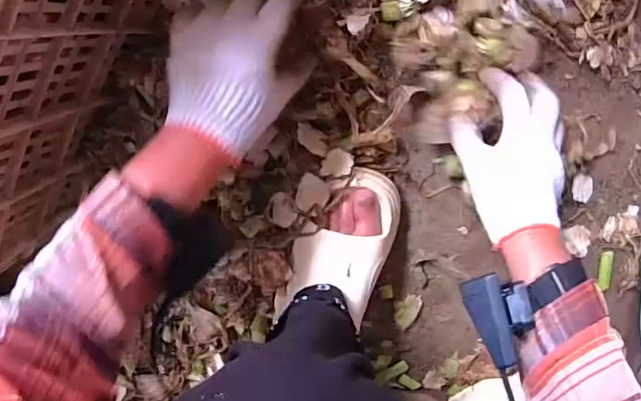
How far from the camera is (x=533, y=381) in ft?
1.011

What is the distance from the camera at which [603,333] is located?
11.28 inches

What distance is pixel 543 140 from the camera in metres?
0.363

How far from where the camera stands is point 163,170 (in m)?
0.303

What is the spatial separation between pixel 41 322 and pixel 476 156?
1.127 ft

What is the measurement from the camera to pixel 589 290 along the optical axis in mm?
298

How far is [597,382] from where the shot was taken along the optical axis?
0.886 ft

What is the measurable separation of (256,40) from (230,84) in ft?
0.129

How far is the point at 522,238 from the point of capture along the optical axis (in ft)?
1.101

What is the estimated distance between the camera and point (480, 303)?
0.320m

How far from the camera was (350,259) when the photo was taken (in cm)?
45.8

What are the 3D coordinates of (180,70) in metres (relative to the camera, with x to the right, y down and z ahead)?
(-0.105, -0.099, 0.338)

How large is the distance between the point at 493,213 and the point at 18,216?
0.452 m

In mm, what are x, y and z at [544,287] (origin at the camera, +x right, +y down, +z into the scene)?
(164, 62, 313)

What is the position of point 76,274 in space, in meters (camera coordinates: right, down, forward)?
(-0.150, 0.046, 0.263)
